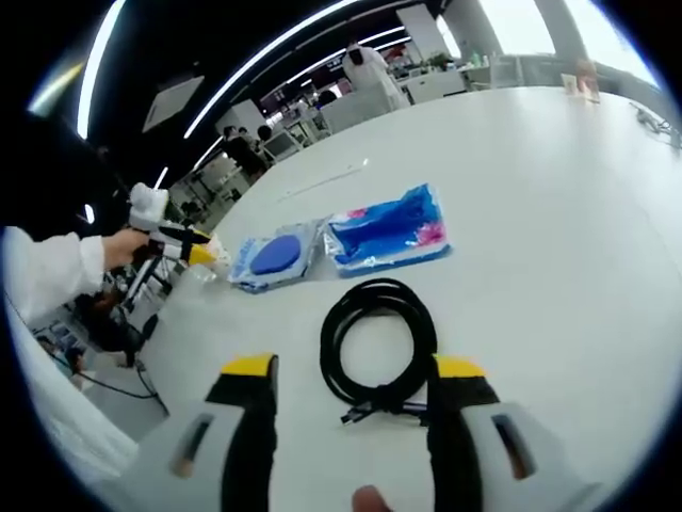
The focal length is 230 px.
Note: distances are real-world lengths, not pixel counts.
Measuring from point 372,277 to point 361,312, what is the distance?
0.044 meters

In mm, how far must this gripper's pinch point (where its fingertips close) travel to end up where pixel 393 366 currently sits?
44

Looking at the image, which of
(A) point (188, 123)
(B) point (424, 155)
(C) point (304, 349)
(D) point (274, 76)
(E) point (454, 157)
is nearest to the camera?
(C) point (304, 349)

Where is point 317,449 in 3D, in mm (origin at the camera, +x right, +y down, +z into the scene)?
(-26, 150, 127)

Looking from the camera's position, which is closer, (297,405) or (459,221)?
(297,405)

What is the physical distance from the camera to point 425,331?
0.497 feet

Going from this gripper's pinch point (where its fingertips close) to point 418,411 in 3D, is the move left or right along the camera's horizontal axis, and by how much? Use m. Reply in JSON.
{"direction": "right", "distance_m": 0.032}

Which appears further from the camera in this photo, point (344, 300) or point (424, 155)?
point (424, 155)

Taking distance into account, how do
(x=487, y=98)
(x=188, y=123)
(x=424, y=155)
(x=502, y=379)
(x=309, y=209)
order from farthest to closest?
(x=188, y=123)
(x=487, y=98)
(x=309, y=209)
(x=424, y=155)
(x=502, y=379)

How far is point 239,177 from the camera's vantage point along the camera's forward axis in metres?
3.781

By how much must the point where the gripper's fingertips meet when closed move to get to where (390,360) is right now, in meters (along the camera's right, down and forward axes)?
(0.020, 0.023, 0.033)

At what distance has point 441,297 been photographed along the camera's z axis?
177mm

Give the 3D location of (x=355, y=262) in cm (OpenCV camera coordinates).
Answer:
(0.5, 0.4, 24.8)

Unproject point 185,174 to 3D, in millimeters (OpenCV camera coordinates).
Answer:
(-4195, -2170, 4251)

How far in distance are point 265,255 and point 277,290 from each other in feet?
0.305

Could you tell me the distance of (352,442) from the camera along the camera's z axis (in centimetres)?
12.4

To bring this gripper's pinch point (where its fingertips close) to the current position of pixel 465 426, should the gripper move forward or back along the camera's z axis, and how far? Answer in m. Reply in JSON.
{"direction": "back", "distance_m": 0.078}

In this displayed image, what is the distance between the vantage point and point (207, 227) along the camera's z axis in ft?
14.589

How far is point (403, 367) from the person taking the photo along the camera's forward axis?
0.151 m

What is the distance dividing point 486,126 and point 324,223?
412 mm

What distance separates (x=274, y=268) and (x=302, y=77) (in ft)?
17.873

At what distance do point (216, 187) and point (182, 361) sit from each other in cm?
558.3

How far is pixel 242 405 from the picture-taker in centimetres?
6.1

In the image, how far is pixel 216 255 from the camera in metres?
0.376

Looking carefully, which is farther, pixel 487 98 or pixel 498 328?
pixel 487 98

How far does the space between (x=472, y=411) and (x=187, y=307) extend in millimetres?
602

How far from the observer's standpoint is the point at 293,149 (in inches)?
104.91
